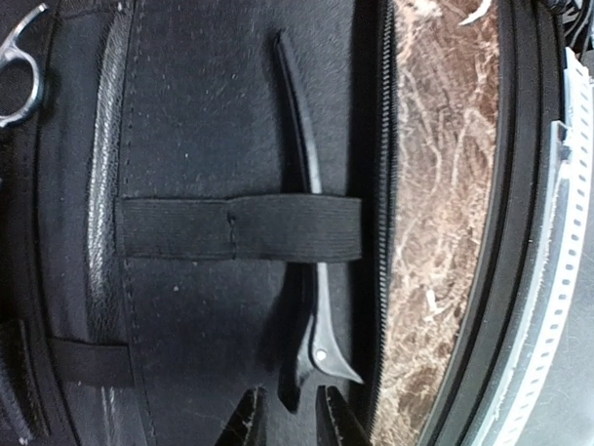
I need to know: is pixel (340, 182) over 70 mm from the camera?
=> Yes.
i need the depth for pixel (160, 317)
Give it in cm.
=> 10.0 cm.
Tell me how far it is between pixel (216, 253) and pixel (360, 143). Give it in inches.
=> 2.3 in.
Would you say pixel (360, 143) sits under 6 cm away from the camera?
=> No.
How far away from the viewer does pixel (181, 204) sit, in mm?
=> 96 mm.
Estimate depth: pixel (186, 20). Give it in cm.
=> 9.2 cm.
